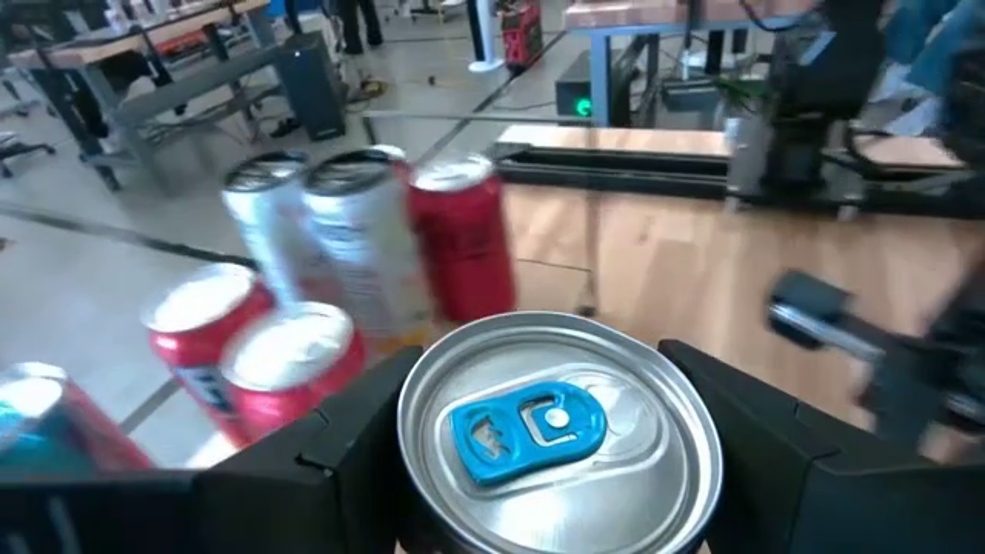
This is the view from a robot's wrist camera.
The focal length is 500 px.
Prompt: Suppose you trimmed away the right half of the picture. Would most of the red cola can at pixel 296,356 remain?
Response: yes

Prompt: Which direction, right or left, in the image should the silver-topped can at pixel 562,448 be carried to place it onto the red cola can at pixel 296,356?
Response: left

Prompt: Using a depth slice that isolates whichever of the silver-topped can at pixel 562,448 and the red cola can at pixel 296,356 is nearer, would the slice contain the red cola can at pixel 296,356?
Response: no

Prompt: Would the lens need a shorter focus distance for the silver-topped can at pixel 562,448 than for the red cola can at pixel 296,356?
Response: yes

